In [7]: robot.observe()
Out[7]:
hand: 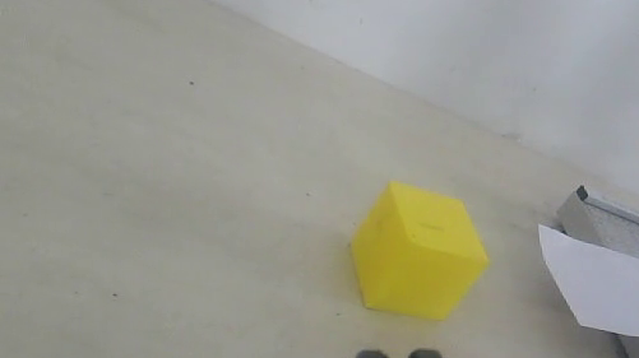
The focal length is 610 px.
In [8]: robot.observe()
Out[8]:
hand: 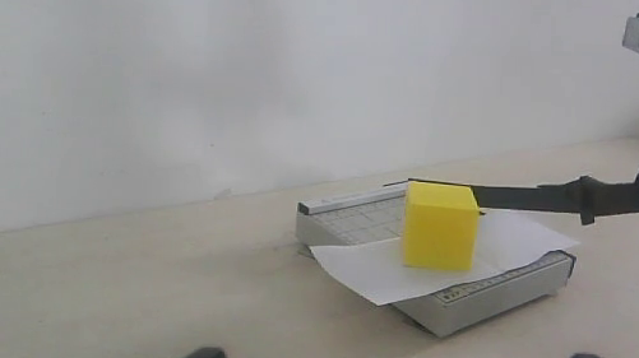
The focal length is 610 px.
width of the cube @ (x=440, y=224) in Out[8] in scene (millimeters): 64
